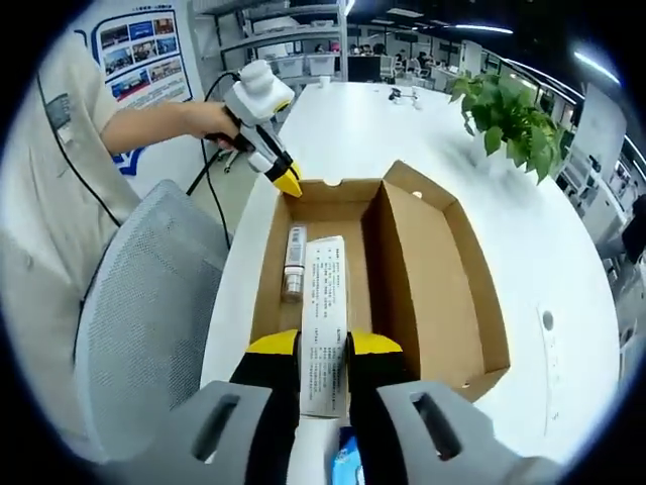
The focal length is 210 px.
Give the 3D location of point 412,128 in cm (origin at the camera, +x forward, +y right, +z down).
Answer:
(64.2, 31.6, -39.4)

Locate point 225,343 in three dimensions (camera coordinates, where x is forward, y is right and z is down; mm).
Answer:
(248, -137, 146)

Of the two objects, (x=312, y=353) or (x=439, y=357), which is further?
(x=439, y=357)

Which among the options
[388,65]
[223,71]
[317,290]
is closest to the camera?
[317,290]

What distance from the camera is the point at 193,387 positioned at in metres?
0.227

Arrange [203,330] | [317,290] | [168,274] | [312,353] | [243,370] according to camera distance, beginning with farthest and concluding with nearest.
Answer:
[203,330] → [168,274] → [317,290] → [312,353] → [243,370]

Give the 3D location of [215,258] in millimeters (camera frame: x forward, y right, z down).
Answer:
(348, -196, 35)

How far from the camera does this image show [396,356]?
0.258ft

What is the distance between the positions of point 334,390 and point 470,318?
9.59 inches

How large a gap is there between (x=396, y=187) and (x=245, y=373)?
1.017 ft

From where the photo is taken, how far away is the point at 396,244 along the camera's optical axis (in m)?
0.245

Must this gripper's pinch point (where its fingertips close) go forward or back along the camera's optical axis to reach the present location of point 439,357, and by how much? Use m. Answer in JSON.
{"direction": "forward", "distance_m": 0.035}

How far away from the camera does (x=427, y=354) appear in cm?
15.8

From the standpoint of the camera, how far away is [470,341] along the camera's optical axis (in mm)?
205

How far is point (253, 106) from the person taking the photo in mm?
206

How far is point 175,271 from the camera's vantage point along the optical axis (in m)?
0.271

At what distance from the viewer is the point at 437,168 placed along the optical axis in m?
0.477

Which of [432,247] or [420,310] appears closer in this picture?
[420,310]

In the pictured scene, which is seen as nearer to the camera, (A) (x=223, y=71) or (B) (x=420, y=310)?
(B) (x=420, y=310)

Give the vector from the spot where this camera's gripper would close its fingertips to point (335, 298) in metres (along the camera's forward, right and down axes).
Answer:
(-0.004, -0.004, -0.020)

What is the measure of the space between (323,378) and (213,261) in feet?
1.044

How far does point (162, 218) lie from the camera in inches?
9.87

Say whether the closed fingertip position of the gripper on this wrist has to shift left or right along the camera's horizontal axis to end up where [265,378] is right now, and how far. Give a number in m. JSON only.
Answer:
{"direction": "left", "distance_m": 0.034}

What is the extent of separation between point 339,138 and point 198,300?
55.4 centimetres

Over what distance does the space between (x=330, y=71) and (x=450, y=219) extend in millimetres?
2149

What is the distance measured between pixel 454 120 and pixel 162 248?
1.146m

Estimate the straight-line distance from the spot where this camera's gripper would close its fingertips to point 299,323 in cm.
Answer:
15.3
